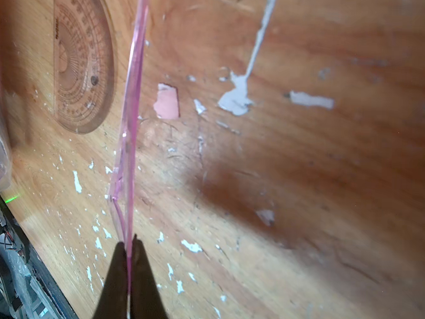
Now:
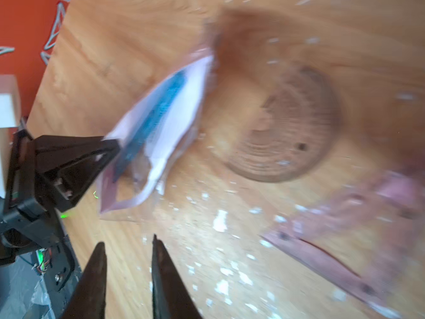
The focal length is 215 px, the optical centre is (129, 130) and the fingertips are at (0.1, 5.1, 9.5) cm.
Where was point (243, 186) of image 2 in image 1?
[77, 141]
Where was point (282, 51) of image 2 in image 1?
out of view
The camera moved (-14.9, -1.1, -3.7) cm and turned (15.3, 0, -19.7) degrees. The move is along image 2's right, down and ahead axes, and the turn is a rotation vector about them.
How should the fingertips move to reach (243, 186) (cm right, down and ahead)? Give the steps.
In image 1: (77, 141)
Lens distortion: small
Without the rotation = (77, 141) rotated by (-15.3, 0, 19.7) degrees = (64, 180)
Disparity in x = 64 - 243 = -179 px
Pixels from centre = 64 - 129 = -65 px
Depth = (focal length * move right - pixels from centre * move ahead) / disparity = (215 * (-14.9) - (-65) * (-3.7)) / (-179) = (-3203.5 - 240.5) / (-179) = -3444 / (-179) = 19.2 cm
Right of the camera ~ 10.2 cm
Down from the camera ~ 4.6 cm
Offset = (right, down, depth) - fingertips = (10.2, 4.6, 19.2) - (0.1, 5.1, 9.5) = (10.1, -0.5, 9.7) cm
Between the fingers? no
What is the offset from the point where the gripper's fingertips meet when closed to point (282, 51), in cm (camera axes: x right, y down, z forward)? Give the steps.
In image 1: out of view, so can't triangulate
Depth by eye ~ 18.2 cm
Right of the camera ~ 13.0 cm
Down from the camera ~ -6.2 cm
Offset = (right, down, depth) - fingertips = (13.0, -6.2, 18.2) - (0.1, 5.1, 9.5) = (12.9, -11.3, 8.7) cm
Between the fingers? no
